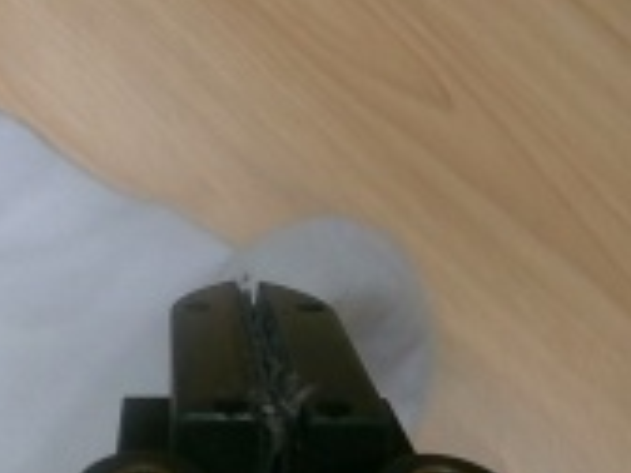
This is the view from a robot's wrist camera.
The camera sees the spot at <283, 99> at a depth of 20.2 cm.
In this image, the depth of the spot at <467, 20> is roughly 22.3 cm.
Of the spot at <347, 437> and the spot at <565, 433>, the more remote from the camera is the spot at <565, 433>.
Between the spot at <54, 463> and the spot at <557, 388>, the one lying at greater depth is the spot at <557, 388>.
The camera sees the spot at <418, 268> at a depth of 19.6 cm.
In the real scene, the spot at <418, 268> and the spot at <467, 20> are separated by 6.9 cm, point to point.
